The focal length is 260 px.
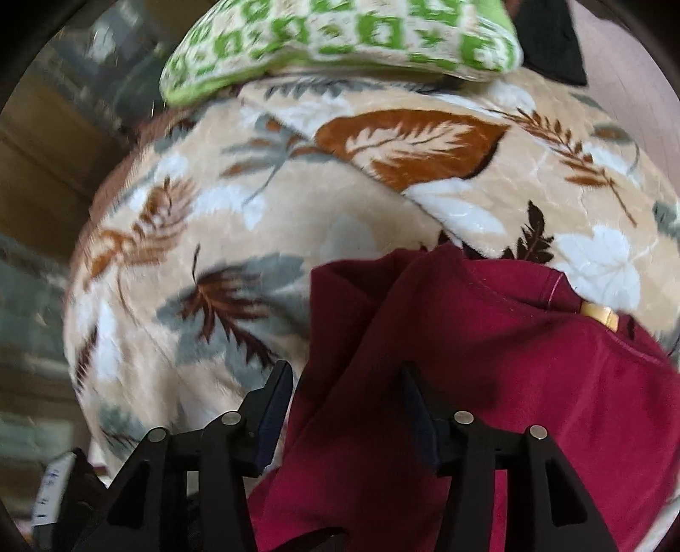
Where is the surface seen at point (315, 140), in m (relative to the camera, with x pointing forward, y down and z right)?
(0.205, -0.146, -0.024)

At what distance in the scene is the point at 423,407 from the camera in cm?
8.4

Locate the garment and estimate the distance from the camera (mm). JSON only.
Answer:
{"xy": [488, 382], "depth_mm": 113}

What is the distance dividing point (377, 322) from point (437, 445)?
6.7 centimetres

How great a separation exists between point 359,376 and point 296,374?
5.1cm

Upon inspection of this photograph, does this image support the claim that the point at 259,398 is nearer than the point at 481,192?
Yes

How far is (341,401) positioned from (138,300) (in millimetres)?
215

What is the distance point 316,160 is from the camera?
205 mm

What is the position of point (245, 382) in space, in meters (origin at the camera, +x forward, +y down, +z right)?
(0.165, 0.056, -0.066)

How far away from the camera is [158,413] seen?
173mm

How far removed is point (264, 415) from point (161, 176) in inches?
14.21

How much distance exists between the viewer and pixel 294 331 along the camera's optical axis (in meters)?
0.165

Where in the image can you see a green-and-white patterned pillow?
(340, 43)

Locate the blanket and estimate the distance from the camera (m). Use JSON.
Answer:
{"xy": [254, 212], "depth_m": 0.208}

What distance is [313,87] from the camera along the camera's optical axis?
21.8 cm

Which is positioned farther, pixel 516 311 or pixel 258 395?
pixel 516 311

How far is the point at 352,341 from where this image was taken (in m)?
0.131

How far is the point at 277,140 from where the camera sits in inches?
8.92

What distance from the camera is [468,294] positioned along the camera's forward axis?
0.127m

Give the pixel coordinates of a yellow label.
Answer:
[599,316]

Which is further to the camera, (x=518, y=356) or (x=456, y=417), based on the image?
(x=518, y=356)
